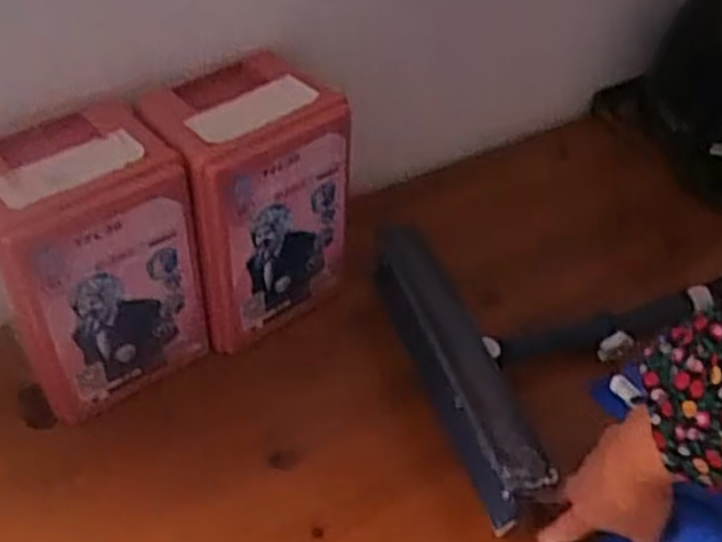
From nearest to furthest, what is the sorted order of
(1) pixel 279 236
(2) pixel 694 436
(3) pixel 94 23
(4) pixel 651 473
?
(2) pixel 694 436, (4) pixel 651 473, (1) pixel 279 236, (3) pixel 94 23

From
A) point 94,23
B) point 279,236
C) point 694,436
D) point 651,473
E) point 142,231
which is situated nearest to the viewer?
point 694,436

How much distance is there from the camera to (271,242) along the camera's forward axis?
27.05 inches

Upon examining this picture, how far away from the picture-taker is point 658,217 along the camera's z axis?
0.912 m

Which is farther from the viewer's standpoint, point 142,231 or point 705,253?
point 705,253

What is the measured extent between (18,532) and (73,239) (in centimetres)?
22.6

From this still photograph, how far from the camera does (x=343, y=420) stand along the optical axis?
2.359 ft

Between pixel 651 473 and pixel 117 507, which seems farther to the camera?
pixel 117 507

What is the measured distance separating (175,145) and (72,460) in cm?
25.6

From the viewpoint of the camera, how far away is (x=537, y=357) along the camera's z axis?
2.452 feet

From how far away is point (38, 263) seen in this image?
0.568 meters

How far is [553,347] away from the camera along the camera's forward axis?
2.471 feet

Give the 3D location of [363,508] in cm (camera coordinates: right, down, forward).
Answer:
(0.2, 18.5, 66.9)

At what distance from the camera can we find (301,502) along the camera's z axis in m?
0.671

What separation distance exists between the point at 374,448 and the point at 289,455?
0.228 feet

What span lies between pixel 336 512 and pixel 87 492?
0.623 feet

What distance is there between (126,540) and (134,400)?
11.1 cm

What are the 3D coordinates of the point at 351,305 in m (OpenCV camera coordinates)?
(-0.009, 0.032, 0.779)

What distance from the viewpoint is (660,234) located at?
899 millimetres

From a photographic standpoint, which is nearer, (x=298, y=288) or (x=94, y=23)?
(x=298, y=288)

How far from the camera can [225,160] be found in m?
0.607

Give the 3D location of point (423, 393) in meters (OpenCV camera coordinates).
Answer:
(0.053, 0.104, 0.728)
